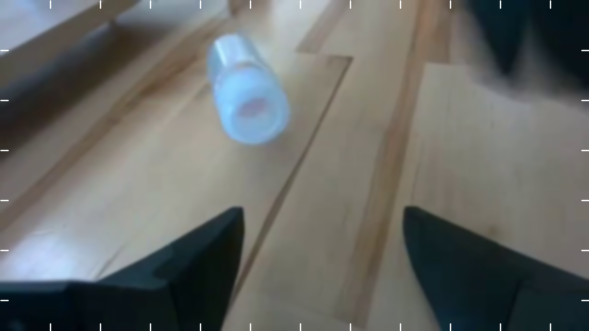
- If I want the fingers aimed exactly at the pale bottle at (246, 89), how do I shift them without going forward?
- You'd go 1.3 inches left and 1.7 inches up.
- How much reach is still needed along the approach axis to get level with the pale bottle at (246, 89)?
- Around 1.4 inches forward.
